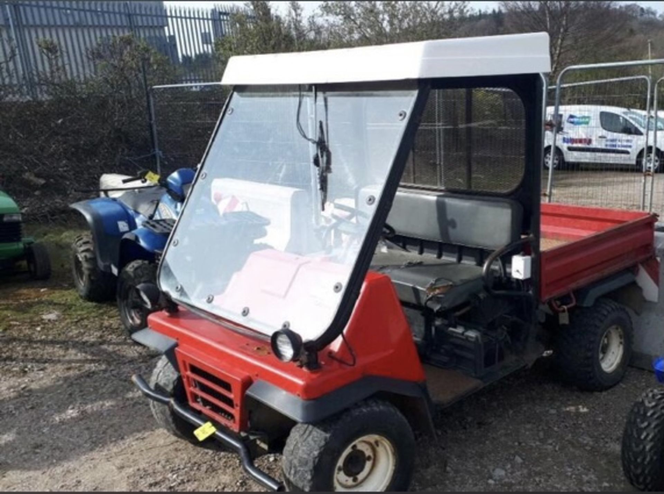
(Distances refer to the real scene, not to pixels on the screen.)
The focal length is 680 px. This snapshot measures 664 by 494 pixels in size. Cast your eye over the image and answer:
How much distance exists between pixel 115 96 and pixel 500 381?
7.78m

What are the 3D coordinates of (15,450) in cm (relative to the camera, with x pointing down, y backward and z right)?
(106, -354, -164)

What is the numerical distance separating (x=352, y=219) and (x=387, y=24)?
491 inches

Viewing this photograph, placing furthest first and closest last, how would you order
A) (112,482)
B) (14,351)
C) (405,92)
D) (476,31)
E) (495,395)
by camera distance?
1. (476,31)
2. (14,351)
3. (495,395)
4. (112,482)
5. (405,92)

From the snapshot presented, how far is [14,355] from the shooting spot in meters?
4.84

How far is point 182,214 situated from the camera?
3.30 m

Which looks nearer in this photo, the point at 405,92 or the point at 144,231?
the point at 405,92

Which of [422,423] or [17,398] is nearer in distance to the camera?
[422,423]

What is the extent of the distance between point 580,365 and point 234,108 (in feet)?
7.59

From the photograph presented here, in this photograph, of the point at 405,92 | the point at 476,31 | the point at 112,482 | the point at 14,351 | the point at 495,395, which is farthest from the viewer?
the point at 476,31

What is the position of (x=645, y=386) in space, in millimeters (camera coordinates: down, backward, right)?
(820, -4000, 1846)

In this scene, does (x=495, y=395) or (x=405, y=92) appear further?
(x=495, y=395)

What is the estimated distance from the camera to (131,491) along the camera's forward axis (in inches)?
122

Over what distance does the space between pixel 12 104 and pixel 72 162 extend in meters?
1.05

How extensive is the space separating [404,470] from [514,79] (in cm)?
188

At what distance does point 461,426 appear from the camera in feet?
11.7

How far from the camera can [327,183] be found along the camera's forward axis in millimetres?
2826

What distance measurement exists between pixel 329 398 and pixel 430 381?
876 millimetres

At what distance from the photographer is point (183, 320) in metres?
3.07

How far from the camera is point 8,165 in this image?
9.01 metres

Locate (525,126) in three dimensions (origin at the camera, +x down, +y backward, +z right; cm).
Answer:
(-59, -333, 95)

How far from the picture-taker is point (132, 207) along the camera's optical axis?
557cm

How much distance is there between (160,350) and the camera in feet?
9.97
